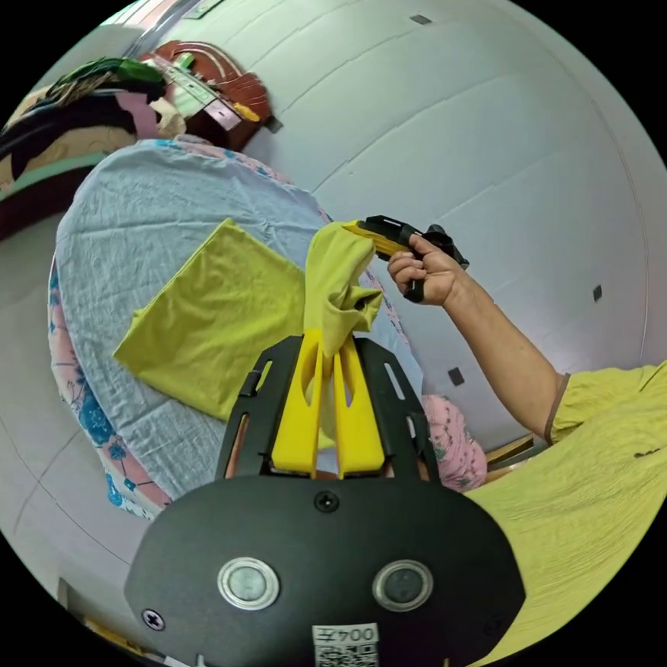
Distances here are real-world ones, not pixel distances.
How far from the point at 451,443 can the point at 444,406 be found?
30.6 centimetres

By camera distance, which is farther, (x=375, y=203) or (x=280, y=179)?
(x=375, y=203)

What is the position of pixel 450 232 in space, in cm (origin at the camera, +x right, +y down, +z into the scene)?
(77.7, -66.7, 121.1)

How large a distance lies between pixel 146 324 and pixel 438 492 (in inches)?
12.65

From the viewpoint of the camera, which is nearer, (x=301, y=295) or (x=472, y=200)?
(x=301, y=295)

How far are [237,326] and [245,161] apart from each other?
87.9 centimetres

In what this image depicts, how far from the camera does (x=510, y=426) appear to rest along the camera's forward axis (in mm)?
1908

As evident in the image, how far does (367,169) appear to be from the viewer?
1145 mm

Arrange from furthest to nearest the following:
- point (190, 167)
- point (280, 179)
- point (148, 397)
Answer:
point (280, 179), point (190, 167), point (148, 397)

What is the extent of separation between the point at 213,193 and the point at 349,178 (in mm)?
1058

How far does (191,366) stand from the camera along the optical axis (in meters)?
0.257

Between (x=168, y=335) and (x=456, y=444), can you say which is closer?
(x=168, y=335)

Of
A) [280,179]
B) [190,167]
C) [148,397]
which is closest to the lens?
[148,397]

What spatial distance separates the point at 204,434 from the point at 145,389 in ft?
0.326

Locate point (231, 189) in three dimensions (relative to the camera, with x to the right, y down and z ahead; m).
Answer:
(-0.317, -0.453, 0.540)

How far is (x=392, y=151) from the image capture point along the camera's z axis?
41.25 inches

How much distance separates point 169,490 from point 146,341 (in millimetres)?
185

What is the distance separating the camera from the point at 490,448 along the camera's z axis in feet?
7.109

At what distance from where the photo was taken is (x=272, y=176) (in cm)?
87.3

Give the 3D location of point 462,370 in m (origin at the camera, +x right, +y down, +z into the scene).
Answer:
(1.137, 0.319, 1.689)

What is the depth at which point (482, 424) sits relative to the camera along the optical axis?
197.3 cm

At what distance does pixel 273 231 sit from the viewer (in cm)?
62.4

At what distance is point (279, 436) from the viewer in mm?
67
